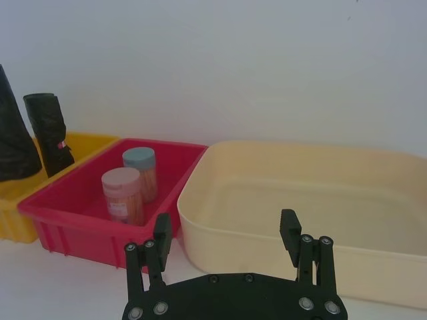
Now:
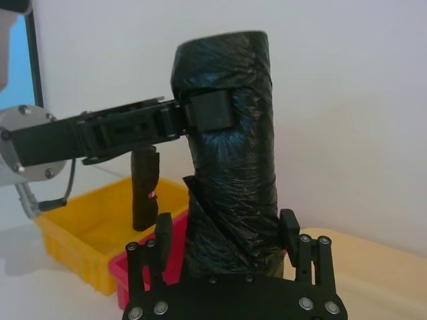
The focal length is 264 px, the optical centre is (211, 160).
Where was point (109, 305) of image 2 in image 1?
[33, 249]
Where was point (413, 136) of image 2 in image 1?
[287, 32]
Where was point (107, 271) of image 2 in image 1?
[20, 215]
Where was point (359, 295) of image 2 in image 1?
[268, 185]
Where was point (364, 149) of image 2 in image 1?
[252, 54]
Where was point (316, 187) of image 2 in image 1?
[220, 101]
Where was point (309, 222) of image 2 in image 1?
[221, 137]
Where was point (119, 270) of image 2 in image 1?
[31, 208]
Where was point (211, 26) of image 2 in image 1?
out of view
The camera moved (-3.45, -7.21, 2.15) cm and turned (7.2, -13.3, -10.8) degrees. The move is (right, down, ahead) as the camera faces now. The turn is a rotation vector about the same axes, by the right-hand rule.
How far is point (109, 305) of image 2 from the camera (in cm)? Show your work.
Match in image 1: (33, 249)
Lens distortion: small
Without the rotation = (33, 249) rotated by (-7.2, 13.3, 10.8) degrees = (91, 247)
Parallax in y = 247 − 305 = -58 px
Pixels from centre = 247 − 160 = 87 px
Depth = (focal length × move down − pixels from centre × move ahead) ÷ parallax = (264 × (-7.21) − 87 × 2.15) ÷ (-58) = (-1903.44 − 187.05) ÷ (-58) = -2090.49 ÷ (-58) = 36.0 cm
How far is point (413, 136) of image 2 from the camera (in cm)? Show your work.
Match in image 1: (287, 32)
Lens distortion: small
Without the rotation = (287, 32) rotated by (-7.2, 13.3, 10.8) degrees = (375, 82)
Parallax in y = 82 − 136 = -54 px
Pixels from centre = 82 − 160 = -78 px
Depth = (focal length × move down − pixels from centre × move ahead) ÷ parallax = (264 × (-7.21) − (-78) × 2.15) ÷ (-54) = (-1903.44 − (-167.7)) ÷ (-54) = -1735.74 ÷ (-54) = 32.1 cm
